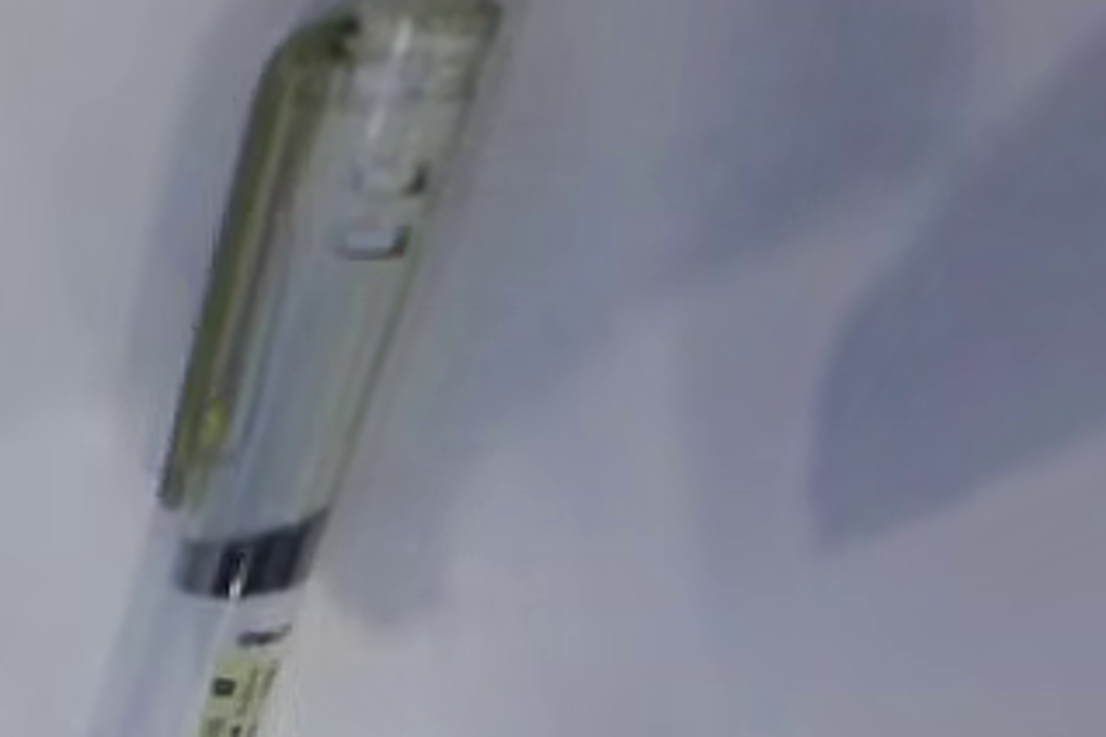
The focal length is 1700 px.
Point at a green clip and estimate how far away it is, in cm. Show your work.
Pixel: (248, 252)
Edges: (178, 504), (314, 26)
Span in the image = sqrt((314 - 178)**2 + (504 - 26)**2) = 497 px
Real span ~ 4.1 cm
Distance from the camera = focal length * real span / span in the image = 1700 * 4.1 / 497 = 14.0 cm
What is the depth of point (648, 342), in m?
0.140
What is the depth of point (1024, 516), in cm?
14.3
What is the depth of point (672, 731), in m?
0.158
